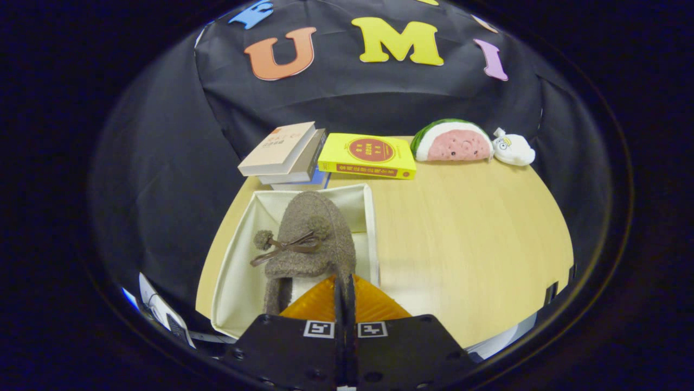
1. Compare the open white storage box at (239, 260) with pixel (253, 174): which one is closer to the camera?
The open white storage box at (239, 260) is closest.
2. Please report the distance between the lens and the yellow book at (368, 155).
Approximately 47.0 cm.
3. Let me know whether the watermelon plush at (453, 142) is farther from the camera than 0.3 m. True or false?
True.
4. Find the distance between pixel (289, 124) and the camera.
Pixel (289, 124) sits about 71.1 cm away.
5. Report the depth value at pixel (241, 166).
Roughly 40.5 cm from the viewpoint.
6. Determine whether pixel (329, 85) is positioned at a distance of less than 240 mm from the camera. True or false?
False.
